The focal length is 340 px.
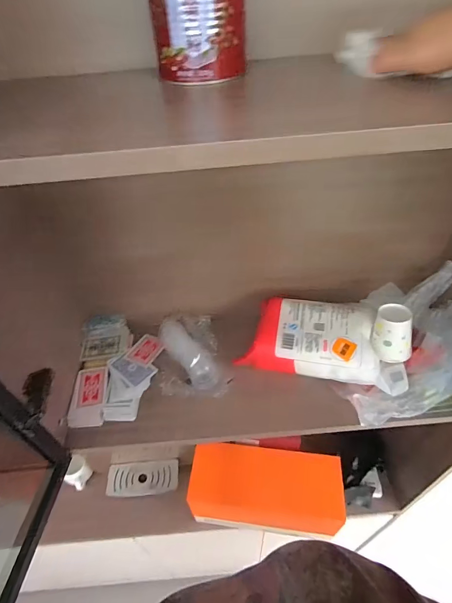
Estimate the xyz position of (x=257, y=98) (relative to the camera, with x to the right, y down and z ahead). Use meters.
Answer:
(0.040, -0.262, 0.437)

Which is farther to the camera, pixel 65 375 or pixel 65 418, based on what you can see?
pixel 65 375

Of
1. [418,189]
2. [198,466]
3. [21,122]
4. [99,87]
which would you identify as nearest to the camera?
[21,122]

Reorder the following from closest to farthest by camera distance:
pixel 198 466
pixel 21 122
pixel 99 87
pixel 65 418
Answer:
1. pixel 21 122
2. pixel 99 87
3. pixel 65 418
4. pixel 198 466

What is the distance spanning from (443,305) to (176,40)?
1.924 feet

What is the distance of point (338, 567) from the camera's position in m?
0.248

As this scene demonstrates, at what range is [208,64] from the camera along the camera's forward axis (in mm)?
340

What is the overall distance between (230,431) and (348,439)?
43.3 cm

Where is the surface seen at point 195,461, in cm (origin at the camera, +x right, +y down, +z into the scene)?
(-7.4, 38.8, 83.2)

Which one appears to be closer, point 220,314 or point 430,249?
point 430,249

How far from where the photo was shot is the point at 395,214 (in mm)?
693

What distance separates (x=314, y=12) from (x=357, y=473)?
101.3 centimetres

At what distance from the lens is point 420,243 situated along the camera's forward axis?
27.35 inches

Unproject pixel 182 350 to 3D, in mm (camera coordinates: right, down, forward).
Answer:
(-83, 93, 650)

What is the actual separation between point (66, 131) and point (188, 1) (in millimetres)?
200

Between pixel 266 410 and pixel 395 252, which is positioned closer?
pixel 266 410

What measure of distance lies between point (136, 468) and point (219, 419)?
449mm

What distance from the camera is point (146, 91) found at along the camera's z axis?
452 mm

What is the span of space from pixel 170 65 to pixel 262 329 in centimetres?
43.5

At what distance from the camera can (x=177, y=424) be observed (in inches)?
24.04

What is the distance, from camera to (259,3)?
0.507 m

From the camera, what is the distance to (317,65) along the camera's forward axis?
16.86 inches

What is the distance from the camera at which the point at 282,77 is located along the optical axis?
0.431 meters
